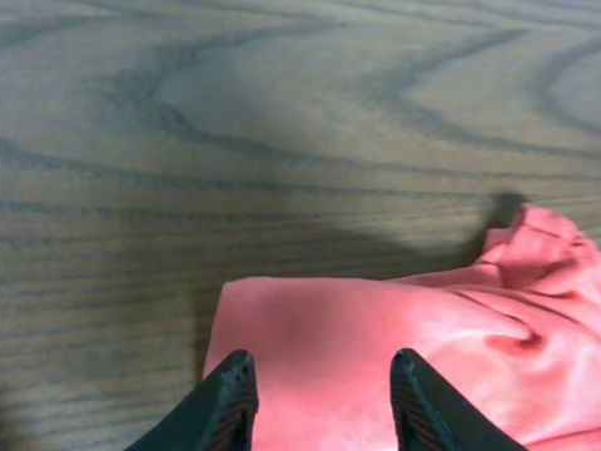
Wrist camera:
- the fabric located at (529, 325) left/right from fingers: Right: 81 millimetres
- TCP to the fabric along tool axis: 55 millimetres
